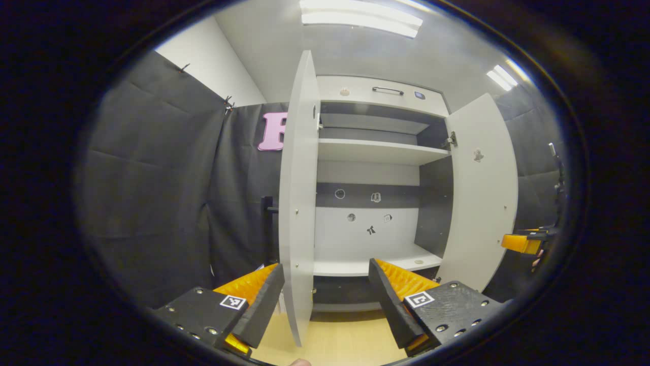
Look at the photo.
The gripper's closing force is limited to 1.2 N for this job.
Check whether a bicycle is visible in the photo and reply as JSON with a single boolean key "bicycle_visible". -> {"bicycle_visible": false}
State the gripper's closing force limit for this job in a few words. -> 1.2 N
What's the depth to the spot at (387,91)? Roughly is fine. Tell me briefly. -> About 46 centimetres from the camera.
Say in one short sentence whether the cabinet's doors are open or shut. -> The cabinet's doors are open.
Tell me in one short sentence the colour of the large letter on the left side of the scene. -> The large letter is pink.
